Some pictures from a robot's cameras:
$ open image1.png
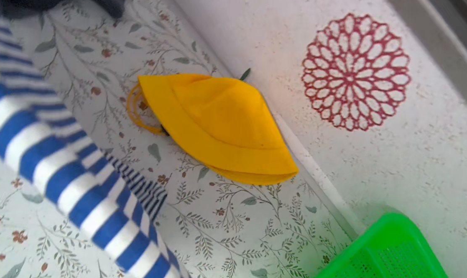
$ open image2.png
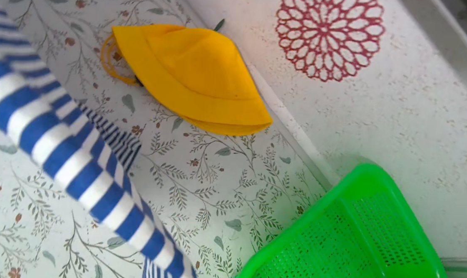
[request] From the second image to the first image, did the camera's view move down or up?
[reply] up
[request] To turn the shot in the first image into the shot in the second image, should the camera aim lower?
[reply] yes
